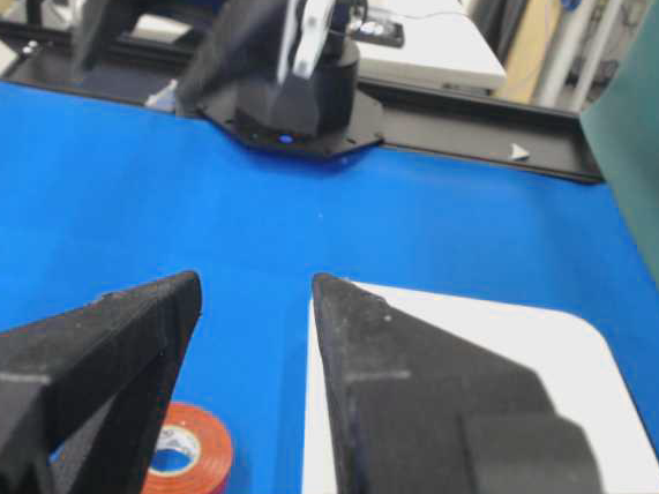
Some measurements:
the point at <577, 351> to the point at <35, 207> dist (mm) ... 449
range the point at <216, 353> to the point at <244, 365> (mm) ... 22
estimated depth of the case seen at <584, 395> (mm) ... 544
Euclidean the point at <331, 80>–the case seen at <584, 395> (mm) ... 383
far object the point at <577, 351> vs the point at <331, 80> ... point at <331, 80>
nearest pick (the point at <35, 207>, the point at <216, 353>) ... point at <216, 353>
